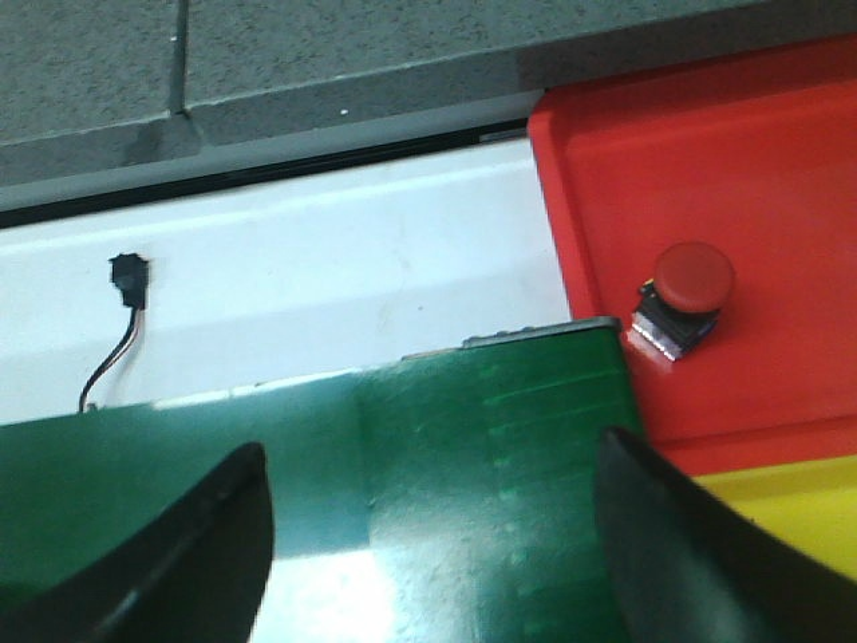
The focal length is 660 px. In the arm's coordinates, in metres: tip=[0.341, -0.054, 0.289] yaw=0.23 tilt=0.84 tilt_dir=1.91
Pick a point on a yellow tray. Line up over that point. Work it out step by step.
Yellow tray: at (790, 501)
Where the gripper would land: (497, 581)
Offset right in the image: about 0.150 m
Offset up in the image: about 0.040 m
Image right, in the arm's axes = (cos(yaw), sin(yaw)) = (cos(0.23), sin(0.23)) = (0.974, 0.228)
Image up, in the arm's axes = (-sin(yaw), cos(yaw)) = (-0.228, 0.974)
Move = offset right * image right + offset up * image up = 0.150 * (0.974, 0.228) + 0.040 * (-0.228, 0.974) = (0.137, 0.073) m
Goal = tip + move = (0.341, -0.054) + (0.137, 0.073) = (0.478, 0.019) m
Length of the move = sqrt(0.137^2 + 0.073^2) = 0.155 m
Lined up to begin with (within 0.02 m)? 0.155 >= 0.02, so no
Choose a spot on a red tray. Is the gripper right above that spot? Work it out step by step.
Red tray: at (750, 173)
Where the gripper would land: (497, 581)
Offset right in the image: about 0.174 m
Offset up in the image: about 0.242 m
Image right, in the arm's axes = (cos(yaw), sin(yaw)) = (cos(0.23), sin(0.23)) = (0.974, 0.228)
Image up, in the arm's axes = (-sin(yaw), cos(yaw)) = (-0.228, 0.974)
Move = offset right * image right + offset up * image up = 0.174 * (0.974, 0.228) + 0.242 * (-0.228, 0.974) = (0.114, 0.275) m
Goal = tip + move = (0.341, -0.054) + (0.114, 0.275) = (0.455, 0.221) m
Length of the move = sqrt(0.114^2 + 0.275^2) = 0.298 m
Lined up (within 0.02 m)? 0.298 >= 0.02, so no
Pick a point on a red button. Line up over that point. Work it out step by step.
Red button: at (688, 288)
Where the gripper would land: (497, 581)
Offset right in the image: about 0.102 m
Offset up in the image: about 0.127 m
Image right, in the arm's axes = (cos(yaw), sin(yaw)) = (cos(0.23), sin(0.23)) = (0.974, 0.228)
Image up, in the arm's axes = (-sin(yaw), cos(yaw)) = (-0.228, 0.974)
Move = offset right * image right + offset up * image up = 0.102 * (0.974, 0.228) + 0.127 * (-0.228, 0.974) = (0.070, 0.147) m
Goal = tip + move = (0.341, -0.054) + (0.070, 0.147) = (0.411, 0.093) m
Length of the move = sqrt(0.070^2 + 0.147^2) = 0.163 m
Lined up to begin with (within 0.02 m)? 0.163 >= 0.02, so no
